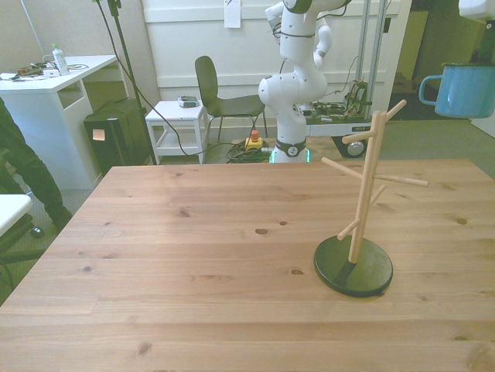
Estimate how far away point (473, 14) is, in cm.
43.0
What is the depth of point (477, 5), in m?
0.412
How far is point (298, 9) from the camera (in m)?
0.799
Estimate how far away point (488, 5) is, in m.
0.408
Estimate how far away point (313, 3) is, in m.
0.791
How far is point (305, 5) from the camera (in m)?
0.787
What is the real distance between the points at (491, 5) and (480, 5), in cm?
1.6
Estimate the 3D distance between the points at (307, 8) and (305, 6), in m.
0.019
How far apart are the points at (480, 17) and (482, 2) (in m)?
0.062
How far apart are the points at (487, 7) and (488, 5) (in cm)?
0.2
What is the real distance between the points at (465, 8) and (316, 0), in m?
0.449
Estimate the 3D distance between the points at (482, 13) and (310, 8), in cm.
48.0
